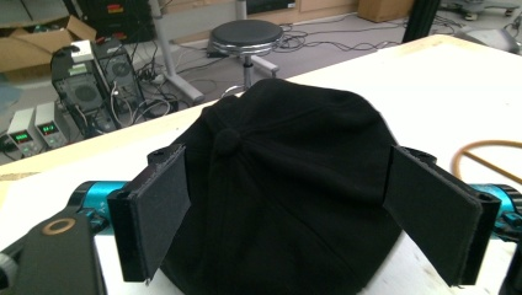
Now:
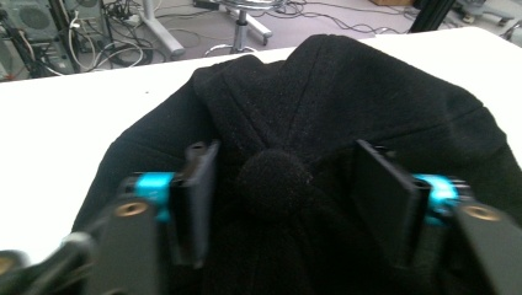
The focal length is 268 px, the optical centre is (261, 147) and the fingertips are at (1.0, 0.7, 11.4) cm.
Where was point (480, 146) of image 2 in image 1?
[358, 118]
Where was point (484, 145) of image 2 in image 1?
[361, 117]
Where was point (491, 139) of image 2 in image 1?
[367, 114]
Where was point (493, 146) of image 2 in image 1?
[367, 118]
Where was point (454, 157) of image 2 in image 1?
[341, 123]
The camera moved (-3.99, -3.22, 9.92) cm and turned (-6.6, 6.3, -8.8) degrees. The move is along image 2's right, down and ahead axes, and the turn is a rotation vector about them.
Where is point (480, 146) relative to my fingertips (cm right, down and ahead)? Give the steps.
Same point in image 1: (358, 118)
Lens distortion: small
With the camera's turn undone = (358, 118) rotated by (6.6, -6.3, 8.8) degrees = (333, 101)
Disparity in x = 333 - 480 = -147 px
Pixels from centre = 333 - 261 = 72 px
Depth = (focal length * move right - pixels from centre * move ahead) / disparity = (268 * (-3.99) - 72 * 9.92) / (-147) = (-1069.32 - 714.24) / (-147) = -1783.56 / (-147) = 12.1 cm
Right of the camera = (x - centre x) * depth / focal length = (480 - 261) * 12.1 / 268 = 9.9 cm
Down from the camera = (y - centre y) * depth / focal length = (146 - 147) * 12.1 / 268 = 0.0 cm
Offset = (right, down, depth) - fingertips = (9.9, 0.0, 12.1) - (1.0, 0.7, 11.4) = (8.9, -0.7, 0.7) cm
Would the fingertips close on that exact spot? no
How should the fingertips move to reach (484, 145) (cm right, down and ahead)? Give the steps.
Same point in image 1: (361, 117)
Lens distortion: small
With the camera's turn undone = (361, 117) rotated by (6.6, -6.3, 8.8) degrees = (336, 100)
Disparity in x = 336 - 484 = -148 px
Pixels from centre = 336 - 261 = 75 px
Depth = (focal length * move right - pixels from centre * move ahead) / disparity = (268 * (-3.99) - 75 * 9.92) / (-148) = (-1069.32 - 744) / (-148) = -1813.32 / (-148) = 12.3 cm
Right of the camera = (x - centre x) * depth / focal length = (484 - 261) * 12.3 / 268 = 10.2 cm
Down from the camera = (y - centre y) * depth / focal length = (145 - 147) * 12.3 / 268 = -0.1 cm
Offset = (right, down, depth) - fingertips = (10.2, -0.1, 12.3) - (1.0, 0.7, 11.4) = (9.2, -0.8, 0.9) cm
Would the fingertips close on that exact spot? no
